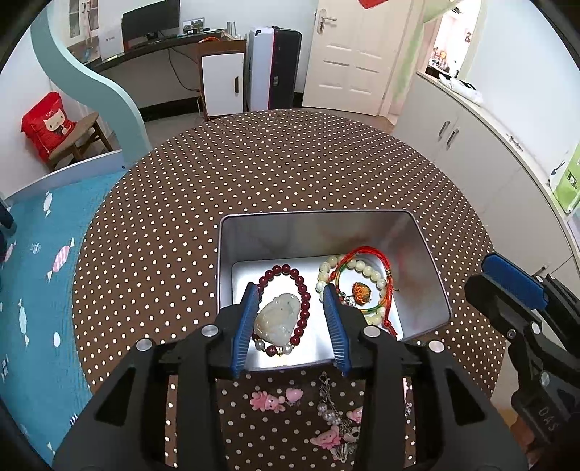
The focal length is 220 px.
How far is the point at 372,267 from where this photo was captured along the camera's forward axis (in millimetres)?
199

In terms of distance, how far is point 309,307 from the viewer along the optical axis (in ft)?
0.576

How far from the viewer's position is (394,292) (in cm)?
18.2

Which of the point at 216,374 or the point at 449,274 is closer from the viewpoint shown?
the point at 216,374

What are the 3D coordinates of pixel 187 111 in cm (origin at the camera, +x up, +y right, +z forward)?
(119.4, -101.4, 177.6)

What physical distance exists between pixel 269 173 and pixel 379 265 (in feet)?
0.543

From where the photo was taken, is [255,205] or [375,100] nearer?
[255,205]

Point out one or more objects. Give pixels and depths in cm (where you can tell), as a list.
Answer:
- pale bead bracelet (363, 266)
- white jade pendant (277, 319): 15.8 cm
- beaded chain (337, 428)
- dark red bead bracelet (290, 270)
- brown dotted tablecloth (254, 174): 26.3 cm
- metal tin (315, 232): 16.8 cm

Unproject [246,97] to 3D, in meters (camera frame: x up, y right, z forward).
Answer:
(1.018, -0.329, 1.417)

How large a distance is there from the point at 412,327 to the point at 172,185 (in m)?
0.294

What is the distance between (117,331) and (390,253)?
25.9cm

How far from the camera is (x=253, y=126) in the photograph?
32.8 centimetres

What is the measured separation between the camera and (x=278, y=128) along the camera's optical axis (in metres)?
0.333

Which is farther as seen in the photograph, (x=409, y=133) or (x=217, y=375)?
(x=409, y=133)

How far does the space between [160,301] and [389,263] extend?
0.208 metres

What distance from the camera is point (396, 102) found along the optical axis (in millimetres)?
1925

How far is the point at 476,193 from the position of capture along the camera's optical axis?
27.37 inches

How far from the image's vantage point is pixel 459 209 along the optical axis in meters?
0.278
